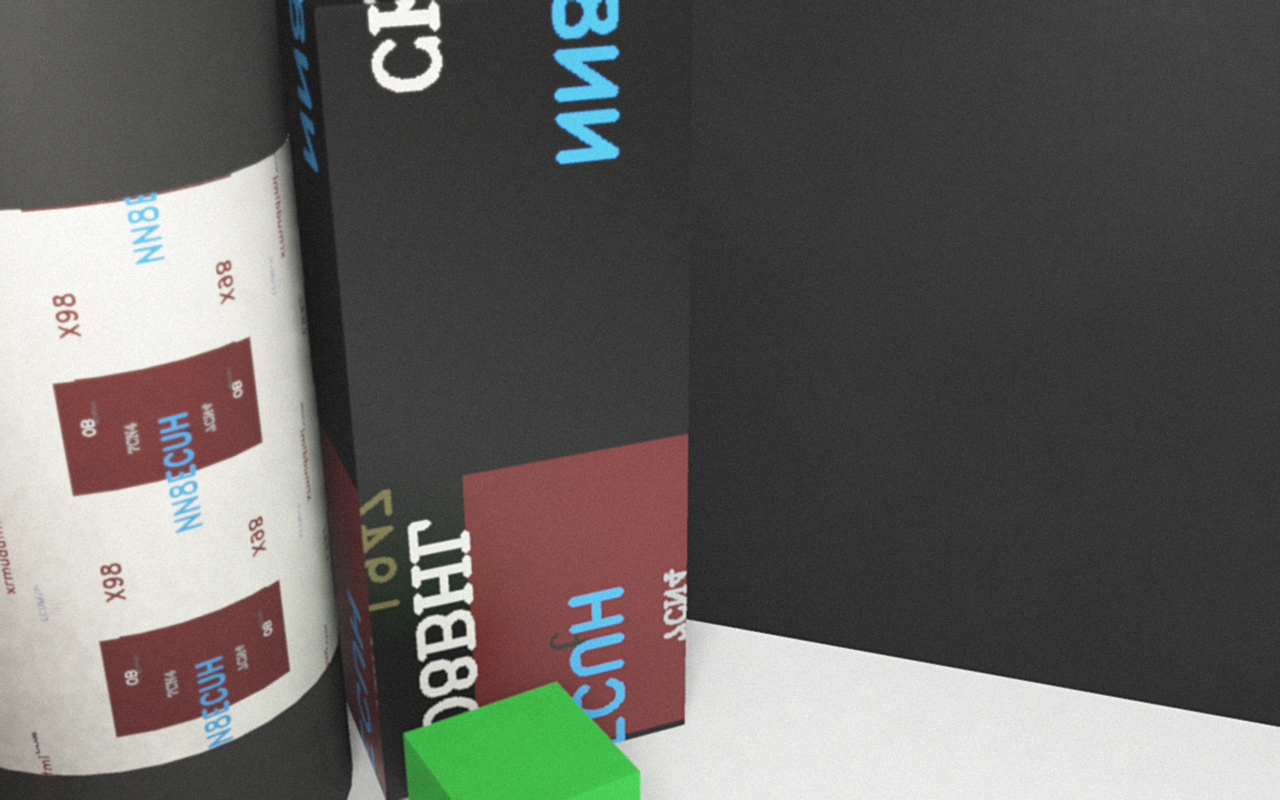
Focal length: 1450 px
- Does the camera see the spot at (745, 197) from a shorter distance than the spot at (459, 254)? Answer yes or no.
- no
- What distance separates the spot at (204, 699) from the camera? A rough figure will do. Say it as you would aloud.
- twenty-nine centimetres
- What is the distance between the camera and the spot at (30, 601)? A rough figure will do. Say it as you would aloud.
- twenty-seven centimetres
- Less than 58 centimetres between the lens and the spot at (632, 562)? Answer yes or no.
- yes
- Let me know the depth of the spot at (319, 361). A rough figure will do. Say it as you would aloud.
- thirty-three centimetres
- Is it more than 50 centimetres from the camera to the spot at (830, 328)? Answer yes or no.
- yes
